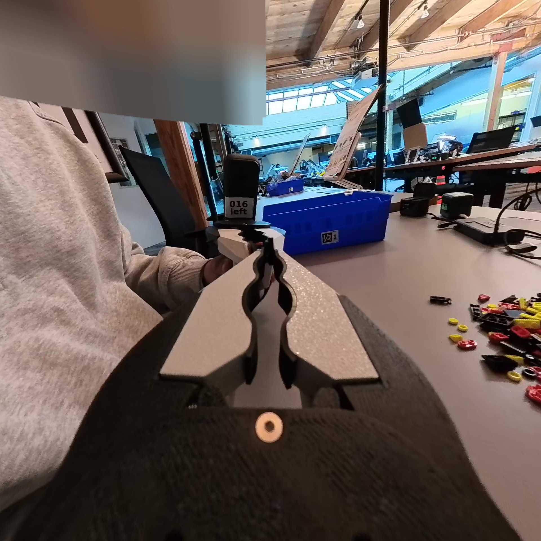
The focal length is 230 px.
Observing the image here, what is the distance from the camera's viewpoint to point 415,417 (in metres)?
0.055

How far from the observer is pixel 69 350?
17.0cm

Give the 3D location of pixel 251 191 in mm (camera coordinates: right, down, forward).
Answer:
(-26, -105, 300)

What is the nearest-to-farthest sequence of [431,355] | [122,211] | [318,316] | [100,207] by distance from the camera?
[318,316]
[431,355]
[100,207]
[122,211]

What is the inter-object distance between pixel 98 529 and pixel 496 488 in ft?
0.636

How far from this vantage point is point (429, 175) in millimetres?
2263

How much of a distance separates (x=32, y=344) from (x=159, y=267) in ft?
0.705

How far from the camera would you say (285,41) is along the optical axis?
183.72 inches

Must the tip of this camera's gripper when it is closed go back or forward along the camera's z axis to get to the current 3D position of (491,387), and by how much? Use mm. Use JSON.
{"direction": "forward", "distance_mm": 25}

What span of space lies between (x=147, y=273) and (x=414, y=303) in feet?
1.288

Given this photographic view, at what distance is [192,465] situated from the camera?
44mm

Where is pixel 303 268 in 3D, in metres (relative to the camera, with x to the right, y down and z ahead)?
(0.016, -0.001, 0.112)

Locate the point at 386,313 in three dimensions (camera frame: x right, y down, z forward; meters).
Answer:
(0.145, 0.053, 0.284)

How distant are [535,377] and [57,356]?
36.4cm

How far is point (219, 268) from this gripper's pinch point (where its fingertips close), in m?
0.160

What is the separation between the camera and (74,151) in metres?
0.275

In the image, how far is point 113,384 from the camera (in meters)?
0.062

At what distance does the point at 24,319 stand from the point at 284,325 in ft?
0.667

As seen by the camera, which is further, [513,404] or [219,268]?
[219,268]

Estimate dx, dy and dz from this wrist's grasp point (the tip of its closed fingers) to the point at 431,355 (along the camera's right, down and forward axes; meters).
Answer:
(0.153, 0.095, 0.063)

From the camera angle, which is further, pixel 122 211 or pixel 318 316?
pixel 122 211

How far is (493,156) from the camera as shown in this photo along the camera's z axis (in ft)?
6.670

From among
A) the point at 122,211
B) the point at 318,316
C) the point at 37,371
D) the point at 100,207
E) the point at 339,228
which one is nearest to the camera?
the point at 318,316

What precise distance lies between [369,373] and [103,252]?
331 mm

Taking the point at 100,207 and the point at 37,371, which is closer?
the point at 37,371

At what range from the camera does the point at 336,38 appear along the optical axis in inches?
191.61

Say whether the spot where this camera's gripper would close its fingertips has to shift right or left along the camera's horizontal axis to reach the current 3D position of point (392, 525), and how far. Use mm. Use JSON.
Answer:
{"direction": "right", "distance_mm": 20}
